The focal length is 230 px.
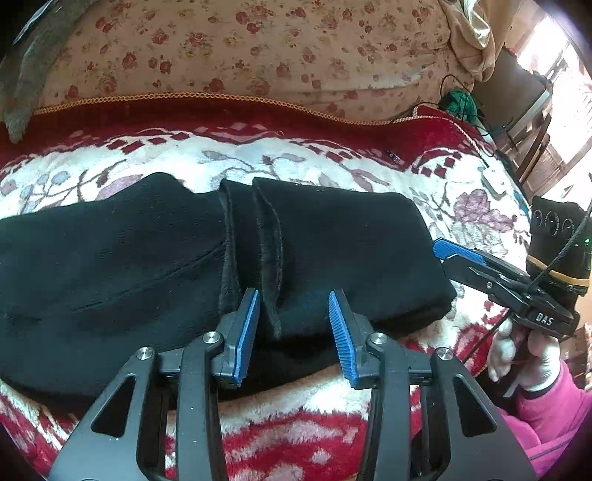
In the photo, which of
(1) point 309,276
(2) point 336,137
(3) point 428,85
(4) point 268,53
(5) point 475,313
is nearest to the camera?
(1) point 309,276

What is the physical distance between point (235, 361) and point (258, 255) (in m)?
0.069

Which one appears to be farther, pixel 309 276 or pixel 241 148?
pixel 241 148

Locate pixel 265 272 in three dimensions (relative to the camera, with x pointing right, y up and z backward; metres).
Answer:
(-0.015, -0.017, -0.126)

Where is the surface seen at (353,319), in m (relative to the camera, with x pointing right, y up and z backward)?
(0.026, -0.034, -0.093)

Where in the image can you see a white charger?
(494, 182)

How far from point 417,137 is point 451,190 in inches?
5.70

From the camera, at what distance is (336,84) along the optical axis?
13.92 inches

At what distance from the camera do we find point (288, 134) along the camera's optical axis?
0.317 m

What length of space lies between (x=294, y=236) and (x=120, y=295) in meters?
0.109

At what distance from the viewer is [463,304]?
246 millimetres

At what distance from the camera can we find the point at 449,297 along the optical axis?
170 millimetres

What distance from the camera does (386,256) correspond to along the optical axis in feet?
0.526

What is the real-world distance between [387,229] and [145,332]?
0.182m

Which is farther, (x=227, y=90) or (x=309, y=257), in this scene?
(x=227, y=90)

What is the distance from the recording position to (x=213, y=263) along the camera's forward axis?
0.410ft

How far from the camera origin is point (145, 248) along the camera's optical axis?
11.1 cm

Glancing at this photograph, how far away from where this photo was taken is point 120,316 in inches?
3.68

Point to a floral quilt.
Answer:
(259, 48)
